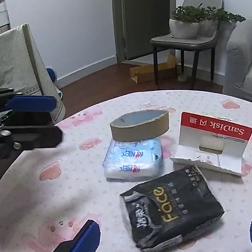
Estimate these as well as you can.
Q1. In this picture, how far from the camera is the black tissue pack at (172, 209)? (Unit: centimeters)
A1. Depth: 13.4 centimeters.

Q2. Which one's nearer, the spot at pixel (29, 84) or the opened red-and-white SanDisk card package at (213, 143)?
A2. The opened red-and-white SanDisk card package at (213, 143) is closer.

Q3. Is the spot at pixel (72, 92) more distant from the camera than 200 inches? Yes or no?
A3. no

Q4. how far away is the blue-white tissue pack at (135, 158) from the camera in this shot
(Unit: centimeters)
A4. Depth: 19.2 centimeters.

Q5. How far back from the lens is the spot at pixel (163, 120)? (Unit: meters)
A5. Close to 0.209 meters.

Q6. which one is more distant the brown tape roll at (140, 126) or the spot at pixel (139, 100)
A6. The spot at pixel (139, 100).

